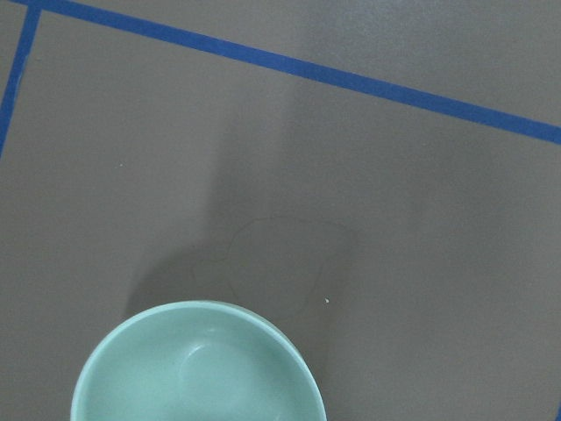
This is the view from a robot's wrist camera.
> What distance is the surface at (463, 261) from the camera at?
Approximately 25.3 cm.
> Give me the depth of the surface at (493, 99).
Close to 25.2 cm.
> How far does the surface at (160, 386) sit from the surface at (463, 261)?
My estimate is 20.3 cm.
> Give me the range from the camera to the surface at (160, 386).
It's 24.9 cm away.
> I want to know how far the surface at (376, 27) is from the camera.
25.7 cm.
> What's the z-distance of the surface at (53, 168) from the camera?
Looks like 27.3 cm.
